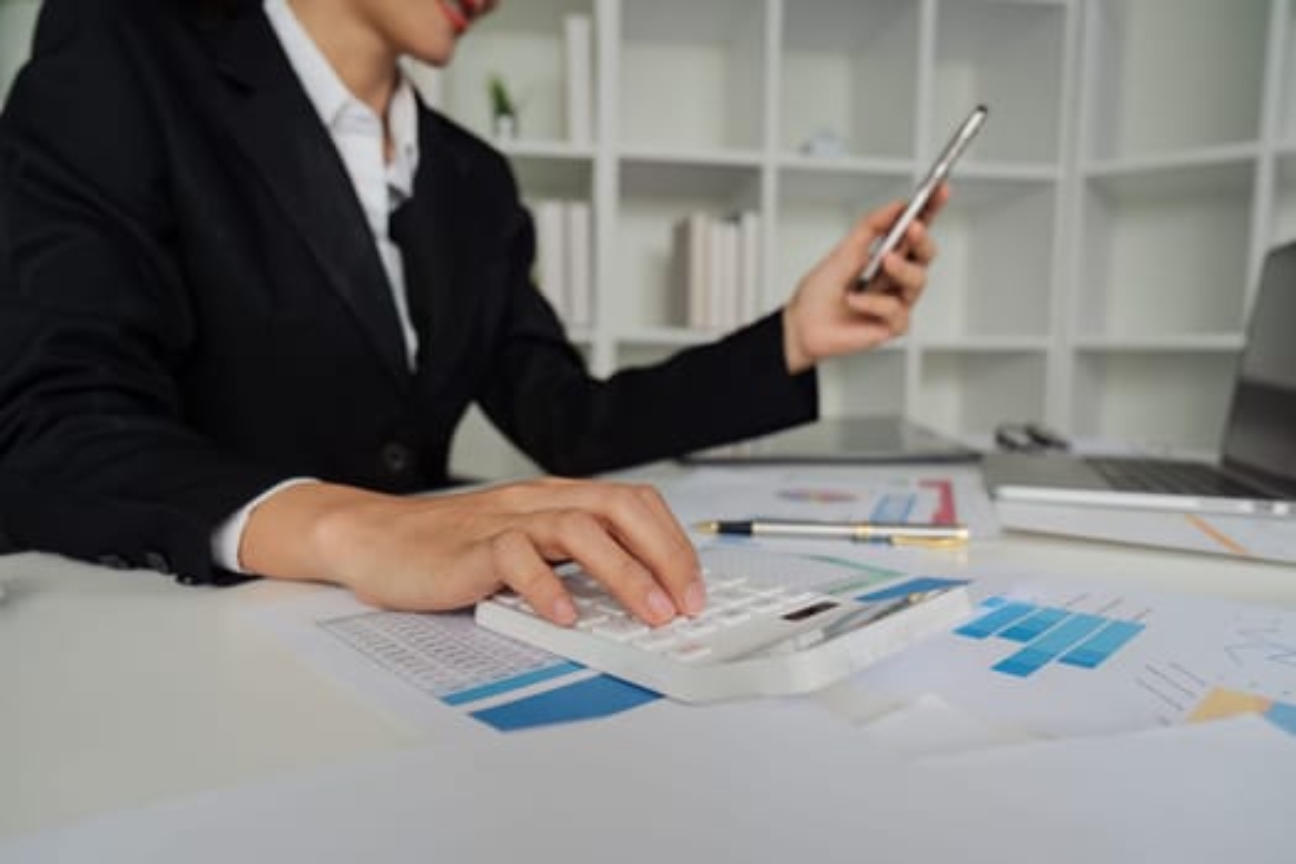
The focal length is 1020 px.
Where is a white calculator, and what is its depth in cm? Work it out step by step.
Location: (739, 633)
Edges: (482, 623), (971, 608)
Span in pixels = √((971 − 482)² + (623 − 608)²) = 489 px
Physical span ≈ 16.5 cm
Depth = focal length × physical span ÷ span in pixels = 1020 × 16.5 ÷ 489 = 34.4 cm
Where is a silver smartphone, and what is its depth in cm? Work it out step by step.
Location: (922, 196)
Edges: (855, 290), (983, 107)
Span in pixels = √((983 − 855)² + (290 − 107)²) = 223 px
Physical span ≈ 12.6 cm
Depth = focal length × physical span ÷ span in pixels = 1020 × 12.6 ÷ 223 = 57.6 cm
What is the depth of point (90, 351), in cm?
50.9
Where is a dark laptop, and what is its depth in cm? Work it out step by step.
Location: (843, 445)
Edges: (685, 457), (973, 450)
Span in pixels = √((973 − 685)² + (457 − 450)²) = 288 px
Physical span ≈ 24.7 cm
Depth = focal length × physical span ÷ span in pixels = 1020 × 24.7 ÷ 288 = 87.5 cm
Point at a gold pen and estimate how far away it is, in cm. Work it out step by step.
Location: (843, 531)
Edges: (694, 527), (968, 534)
Span in pixels = √((968 − 694)² + (534 − 527)²) = 274 px
Physical span ≈ 13.6 cm
Depth = focal length × physical span ÷ span in pixels = 1020 × 13.6 ÷ 274 = 50.6 cm
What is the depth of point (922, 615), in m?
0.355
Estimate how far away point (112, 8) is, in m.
0.631
